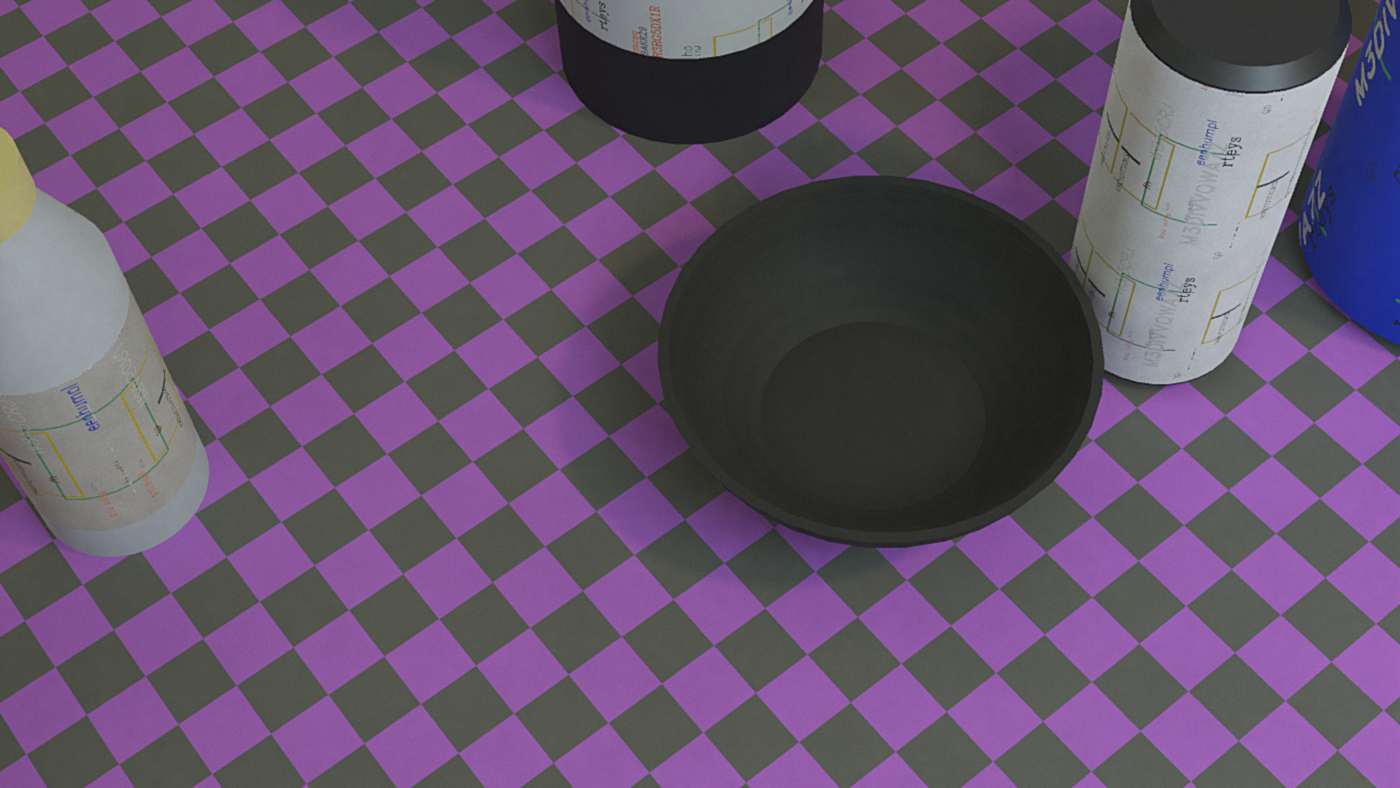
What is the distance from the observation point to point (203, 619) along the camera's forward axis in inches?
20.41

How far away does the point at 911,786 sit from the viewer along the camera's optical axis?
0.49 m

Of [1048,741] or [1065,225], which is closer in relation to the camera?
[1048,741]

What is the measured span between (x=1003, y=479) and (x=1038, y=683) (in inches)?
2.25

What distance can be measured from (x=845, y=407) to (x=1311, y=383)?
0.14 metres

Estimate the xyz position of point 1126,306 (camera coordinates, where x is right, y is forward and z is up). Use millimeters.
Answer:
(119, 523, 24)

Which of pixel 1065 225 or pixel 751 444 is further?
pixel 1065 225

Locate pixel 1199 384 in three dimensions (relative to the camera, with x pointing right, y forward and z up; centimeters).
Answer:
(14.7, 55.3, 0.3)

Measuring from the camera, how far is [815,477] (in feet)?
1.75

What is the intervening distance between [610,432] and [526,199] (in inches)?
3.64

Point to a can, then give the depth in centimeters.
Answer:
(1198, 172), 46.9 centimeters

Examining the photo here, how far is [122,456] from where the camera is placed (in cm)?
49.5

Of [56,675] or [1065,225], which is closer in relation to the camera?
[56,675]

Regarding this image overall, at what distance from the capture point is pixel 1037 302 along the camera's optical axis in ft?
1.77

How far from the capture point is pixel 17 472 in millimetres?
500

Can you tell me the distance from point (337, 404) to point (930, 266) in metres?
0.18

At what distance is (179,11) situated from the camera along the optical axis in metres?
0.65

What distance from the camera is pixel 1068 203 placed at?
0.59 m
